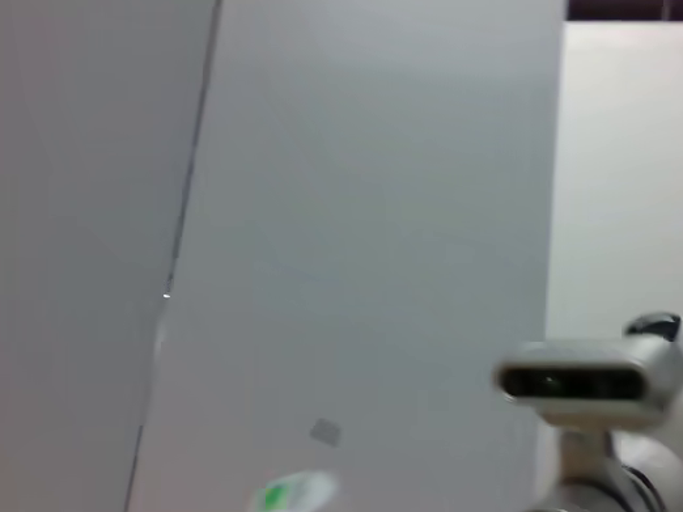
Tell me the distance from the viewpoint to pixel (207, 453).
Estimated at 82.9 centimeters.
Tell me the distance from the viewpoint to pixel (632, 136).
Estimated at 286.6 centimeters.
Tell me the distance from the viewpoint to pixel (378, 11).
Estimated at 91.4 centimeters.
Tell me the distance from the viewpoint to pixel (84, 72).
Estimated at 71.0 centimeters.
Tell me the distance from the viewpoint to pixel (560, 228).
Estimated at 280.4 centimeters.
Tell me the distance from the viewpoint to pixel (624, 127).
Estimated at 288.2 centimeters.
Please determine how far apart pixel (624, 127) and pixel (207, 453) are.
It comes to 244.3 centimeters.
